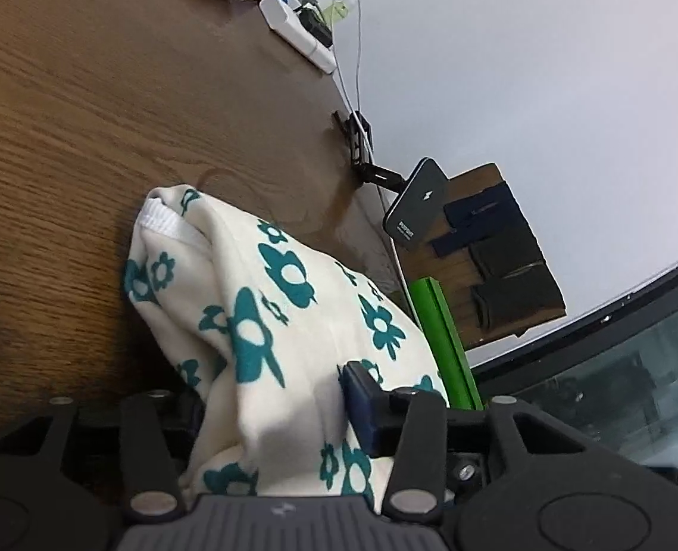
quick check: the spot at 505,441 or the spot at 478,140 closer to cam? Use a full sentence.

Between the spot at 505,441 and the spot at 478,140, the lens is nearest to the spot at 505,441.

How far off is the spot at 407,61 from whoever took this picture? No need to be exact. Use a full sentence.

From where the picture was taken, the spot at 407,61 is about 896 millimeters away.

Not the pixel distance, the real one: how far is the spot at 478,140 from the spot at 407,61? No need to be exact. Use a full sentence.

The segment joining the spot at 478,140 and the spot at 407,61 has a length of 402 millimeters.

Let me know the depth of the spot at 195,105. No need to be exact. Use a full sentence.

From where the picture was taken, the spot at 195,105 is about 267 millimeters away.

